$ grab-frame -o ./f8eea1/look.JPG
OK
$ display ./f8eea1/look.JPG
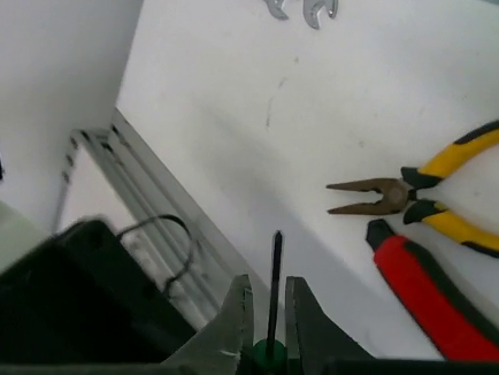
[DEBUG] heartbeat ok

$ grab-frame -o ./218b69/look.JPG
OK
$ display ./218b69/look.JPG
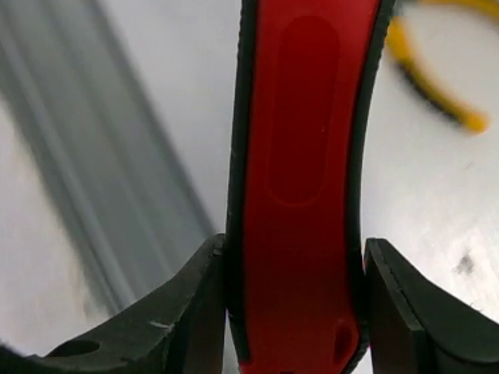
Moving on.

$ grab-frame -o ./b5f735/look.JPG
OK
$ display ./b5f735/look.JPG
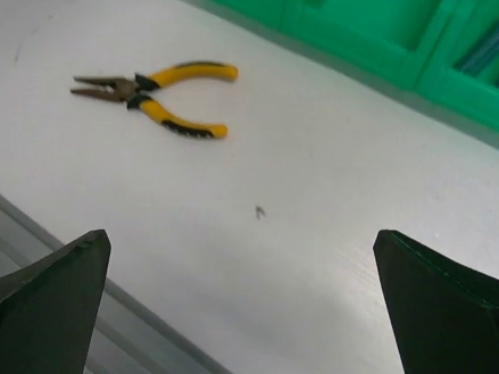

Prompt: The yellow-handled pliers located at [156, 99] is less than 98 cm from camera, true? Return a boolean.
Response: true

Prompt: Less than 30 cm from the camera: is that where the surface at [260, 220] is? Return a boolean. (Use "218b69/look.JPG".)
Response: true

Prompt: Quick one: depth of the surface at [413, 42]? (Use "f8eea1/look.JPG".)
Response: 27.9 cm

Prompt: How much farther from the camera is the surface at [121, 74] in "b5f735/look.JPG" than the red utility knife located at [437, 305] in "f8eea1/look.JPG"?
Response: 17.1 cm

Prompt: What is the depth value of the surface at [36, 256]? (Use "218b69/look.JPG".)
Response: 32.7 cm

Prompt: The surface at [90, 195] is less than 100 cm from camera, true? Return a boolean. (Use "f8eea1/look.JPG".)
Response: true

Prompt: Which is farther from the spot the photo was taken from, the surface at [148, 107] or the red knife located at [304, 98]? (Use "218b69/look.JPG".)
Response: the surface at [148, 107]

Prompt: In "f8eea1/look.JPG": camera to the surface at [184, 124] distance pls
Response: 46.8 cm

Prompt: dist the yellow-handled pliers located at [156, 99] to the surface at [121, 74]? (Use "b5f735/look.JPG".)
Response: 4.6 cm

